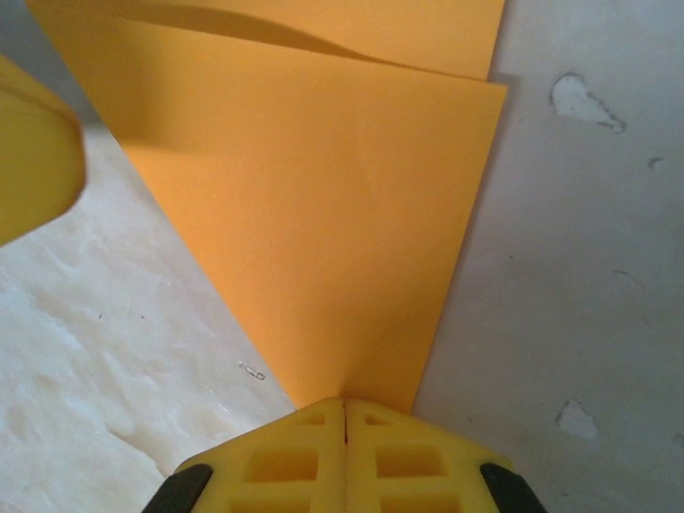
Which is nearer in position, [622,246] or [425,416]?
[622,246]

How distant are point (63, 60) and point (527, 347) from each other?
0.394ft

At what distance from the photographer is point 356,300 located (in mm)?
83

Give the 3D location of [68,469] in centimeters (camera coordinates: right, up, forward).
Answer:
(-9.4, -7.2, 14.3)

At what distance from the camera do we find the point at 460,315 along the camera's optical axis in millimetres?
78

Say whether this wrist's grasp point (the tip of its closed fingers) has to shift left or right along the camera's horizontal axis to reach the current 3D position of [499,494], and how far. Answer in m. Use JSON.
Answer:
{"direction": "right", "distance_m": 0.021}

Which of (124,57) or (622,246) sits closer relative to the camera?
(622,246)

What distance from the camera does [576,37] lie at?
0.062 metres

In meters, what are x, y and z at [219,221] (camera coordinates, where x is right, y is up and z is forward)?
(-0.027, 0.009, 0.092)

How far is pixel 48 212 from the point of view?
66 millimetres

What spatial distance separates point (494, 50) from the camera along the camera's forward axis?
2.60 inches

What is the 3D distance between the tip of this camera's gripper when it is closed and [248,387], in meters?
0.026

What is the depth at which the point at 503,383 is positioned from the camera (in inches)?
3.09

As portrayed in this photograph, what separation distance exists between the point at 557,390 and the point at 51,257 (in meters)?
0.132

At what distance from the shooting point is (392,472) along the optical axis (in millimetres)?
73

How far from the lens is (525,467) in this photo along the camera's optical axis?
0.081 meters

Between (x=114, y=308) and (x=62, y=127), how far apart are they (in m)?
0.063

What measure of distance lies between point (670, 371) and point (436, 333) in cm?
3.8

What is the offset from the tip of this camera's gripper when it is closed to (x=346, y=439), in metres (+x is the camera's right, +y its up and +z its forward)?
(0.000, 0.005, -0.021)

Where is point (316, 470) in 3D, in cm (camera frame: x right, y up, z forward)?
(-0.4, -3.2, 6.4)

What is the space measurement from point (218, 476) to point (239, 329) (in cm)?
4.2

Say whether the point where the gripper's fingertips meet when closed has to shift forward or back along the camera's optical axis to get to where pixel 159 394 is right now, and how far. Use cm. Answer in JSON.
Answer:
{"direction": "forward", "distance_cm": 2.3}

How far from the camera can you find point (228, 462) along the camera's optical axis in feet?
0.212

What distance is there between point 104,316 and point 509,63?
0.116m
